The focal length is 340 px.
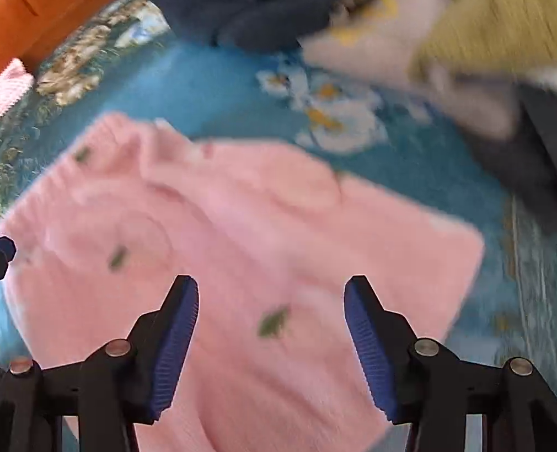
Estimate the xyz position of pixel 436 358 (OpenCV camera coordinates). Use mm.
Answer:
(38, 33, 72)

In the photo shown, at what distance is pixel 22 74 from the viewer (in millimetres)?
629

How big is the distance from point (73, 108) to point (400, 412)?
0.576 metres

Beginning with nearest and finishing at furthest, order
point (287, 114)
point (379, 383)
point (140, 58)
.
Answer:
1. point (379, 383)
2. point (287, 114)
3. point (140, 58)

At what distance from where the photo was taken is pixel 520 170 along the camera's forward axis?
0.608ft

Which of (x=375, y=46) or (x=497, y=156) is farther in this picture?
(x=375, y=46)

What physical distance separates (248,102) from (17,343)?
14.82 inches

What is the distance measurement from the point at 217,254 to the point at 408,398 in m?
0.154

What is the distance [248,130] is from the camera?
30.7 centimetres

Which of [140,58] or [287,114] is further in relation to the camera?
[140,58]

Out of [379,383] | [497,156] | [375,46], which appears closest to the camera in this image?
[379,383]

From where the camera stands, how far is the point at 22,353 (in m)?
0.274

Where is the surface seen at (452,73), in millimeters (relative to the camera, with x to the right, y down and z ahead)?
(113, -95, 181)

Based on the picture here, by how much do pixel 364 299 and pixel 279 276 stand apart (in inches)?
3.55

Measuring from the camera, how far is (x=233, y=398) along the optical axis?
6.53 inches

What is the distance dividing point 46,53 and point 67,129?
0.533 metres

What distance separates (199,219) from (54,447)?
0.559ft

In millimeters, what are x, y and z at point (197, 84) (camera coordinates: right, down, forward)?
(-94, -165, 363)

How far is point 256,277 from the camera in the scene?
7.52 inches

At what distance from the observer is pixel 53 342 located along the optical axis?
0.605 ft

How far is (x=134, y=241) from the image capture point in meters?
0.214

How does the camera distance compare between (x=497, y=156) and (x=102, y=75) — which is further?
(x=102, y=75)

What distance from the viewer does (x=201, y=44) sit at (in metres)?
0.397
